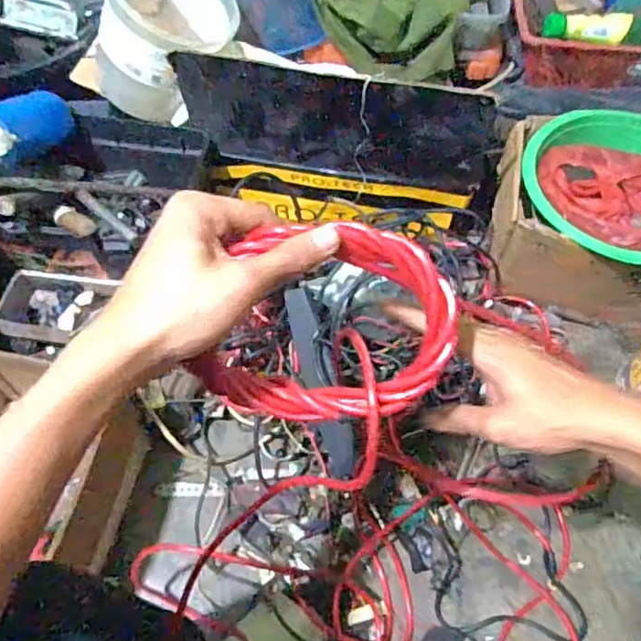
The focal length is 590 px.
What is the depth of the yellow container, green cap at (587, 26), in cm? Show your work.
Endpoints: (542, 26), (631, 29)
True size ≈ 12.4 cm
Size in the image = √((631 - 542)² + (29 - 26)²) = 89 px
Depth = focal length × true size / size in the image = 590 × 12.4 / 89 = 82.2 cm
